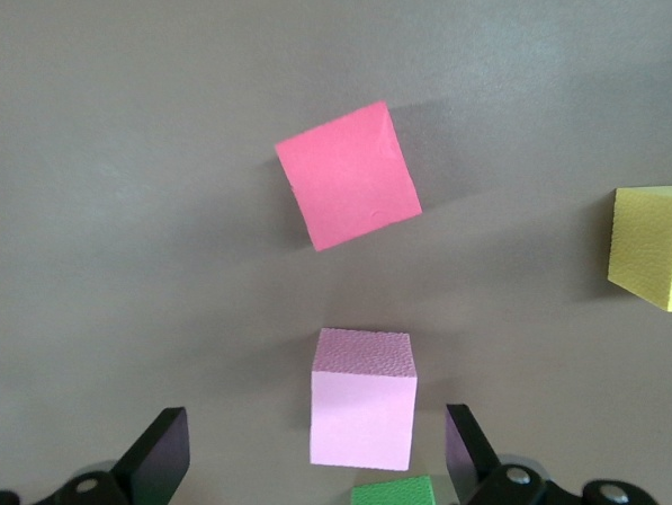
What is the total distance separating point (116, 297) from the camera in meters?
0.31

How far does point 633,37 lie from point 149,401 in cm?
39.9

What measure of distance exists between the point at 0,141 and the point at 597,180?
0.39 metres

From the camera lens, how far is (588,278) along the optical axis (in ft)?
0.93

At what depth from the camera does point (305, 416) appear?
32.1 cm

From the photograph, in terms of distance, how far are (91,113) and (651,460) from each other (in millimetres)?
457

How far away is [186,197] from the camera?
288 millimetres

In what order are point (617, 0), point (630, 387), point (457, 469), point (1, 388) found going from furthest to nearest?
point (1, 388)
point (630, 387)
point (617, 0)
point (457, 469)

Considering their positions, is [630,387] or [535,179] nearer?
[535,179]

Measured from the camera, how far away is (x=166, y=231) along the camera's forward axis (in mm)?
295

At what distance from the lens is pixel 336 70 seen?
0.867ft

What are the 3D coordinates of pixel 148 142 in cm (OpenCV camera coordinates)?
(-12.1, -7.1, 28.2)

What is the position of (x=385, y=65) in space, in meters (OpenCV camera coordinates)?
(0.030, -0.112, 0.261)

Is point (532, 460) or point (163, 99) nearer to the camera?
point (163, 99)

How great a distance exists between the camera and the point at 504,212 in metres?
0.28

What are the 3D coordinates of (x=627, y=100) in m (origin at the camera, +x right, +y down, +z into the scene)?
(0.176, -0.091, 0.256)

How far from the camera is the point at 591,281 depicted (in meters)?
0.28

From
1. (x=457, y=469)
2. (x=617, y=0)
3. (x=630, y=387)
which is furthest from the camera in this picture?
(x=630, y=387)

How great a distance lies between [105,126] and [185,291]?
0.388 ft

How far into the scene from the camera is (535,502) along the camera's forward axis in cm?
9.3

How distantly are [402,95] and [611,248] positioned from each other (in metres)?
0.17

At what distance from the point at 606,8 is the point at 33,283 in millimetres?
408
